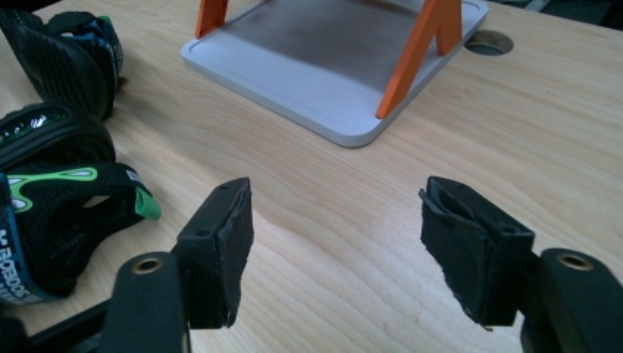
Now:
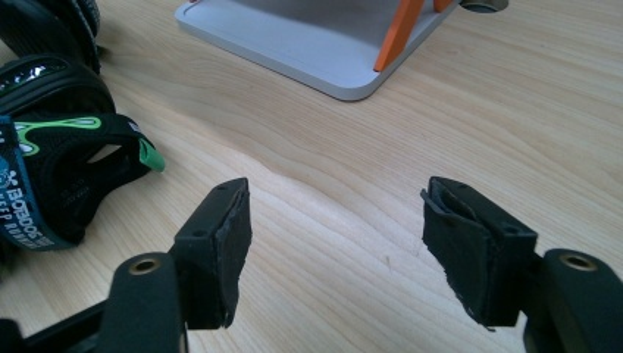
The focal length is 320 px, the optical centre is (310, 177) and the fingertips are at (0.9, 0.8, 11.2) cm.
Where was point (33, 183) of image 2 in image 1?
[23, 240]
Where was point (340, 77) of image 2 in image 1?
[342, 123]
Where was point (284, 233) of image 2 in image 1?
[279, 291]
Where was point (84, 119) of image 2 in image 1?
[81, 171]
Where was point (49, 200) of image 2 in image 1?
[39, 257]
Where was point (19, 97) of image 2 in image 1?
[17, 149]
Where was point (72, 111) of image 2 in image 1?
[70, 159]
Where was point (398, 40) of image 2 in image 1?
[402, 85]
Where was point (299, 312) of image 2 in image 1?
out of view
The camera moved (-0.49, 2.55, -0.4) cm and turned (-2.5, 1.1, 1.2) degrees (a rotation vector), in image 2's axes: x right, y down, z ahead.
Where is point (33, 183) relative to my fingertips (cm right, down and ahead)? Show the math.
In image 1: (23, 240)
Lens distortion: small
Without the rotation = (23, 240) rotated by (2.5, -1.1, -1.2) degrees = (15, 233)
Parallax in y = 233 - 183 = 50 px
Pixels from centre = 233 - 177 = 56 px
Depth = (focal length · move down - pixels from centre · move ahead) / parallax = (320 · 2.55 - 56 · (-0.4)) / 50 = (816 - (-22.4)) / 50 = 838.4 / 50 = 16.8 cm
Right of the camera ≈ -14.7 cm
Down from the camera ≈ 0.3 cm
Offset = (right, down, depth) - fingertips = (-14.7, 0.3, 16.8) - (0.9, 0.8, 11.2) = (-15.6, -0.5, 5.6) cm
Between the fingers? no
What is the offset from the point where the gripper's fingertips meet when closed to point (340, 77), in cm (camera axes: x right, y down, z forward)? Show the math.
In image 1: (342, 123)
Lens distortion: small
Without the rotation = (342, 123) rotated by (2.5, -1.1, -1.2) degrees = (335, 108)
Parallax in y = 108 - 77 = 31 px
Pixels from centre = 108 - 177 = -69 px
Depth = (focal length · move down - pixels from centre · move ahead) / parallax = (320 · 2.55 - (-69) · (-0.4)) / 31 = (816 - 27.6) / 31 = 788.4 / 31 = 25.4 cm
Right of the camera = (x - centre x) · depth / focal length = (340 - 310) · 25.4 / 320 = 2.4 cm
Down from the camera = (y - centre y) · depth / focal length = (77 - 177) · 25.4 / 320 = -7.9 cm
Offset = (right, down, depth) - fingertips = (2.4, -7.9, 25.4) - (0.9, 0.8, 11.2) = (1.5, -8.7, 14.2) cm
Between the fingers? no
